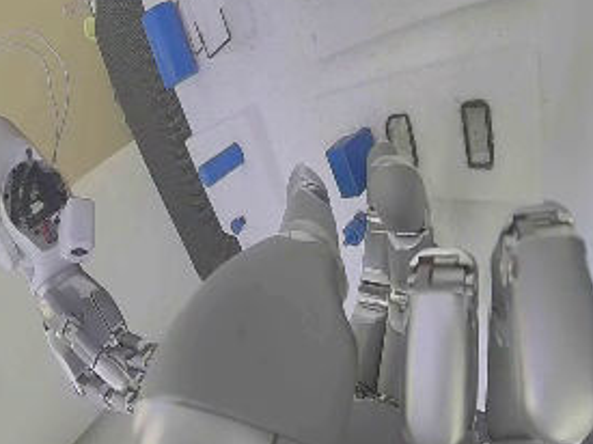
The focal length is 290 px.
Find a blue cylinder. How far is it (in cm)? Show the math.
Position in the image: (169, 46)
Opposite edges: (156, 4), (181, 80)
Apparent size = sqrt((181 - 156)**2 + (80 - 4)**2) = 80 px
Real size ~ 6.1 cm
Distance from the camera = focal length * real size / apparent size = 290 * 6.1 / 80 = 22.1 cm
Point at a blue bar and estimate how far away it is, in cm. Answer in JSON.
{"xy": [223, 164], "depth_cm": 21.5}
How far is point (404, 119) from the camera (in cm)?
12.5
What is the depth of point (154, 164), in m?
0.50
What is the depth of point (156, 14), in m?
0.20
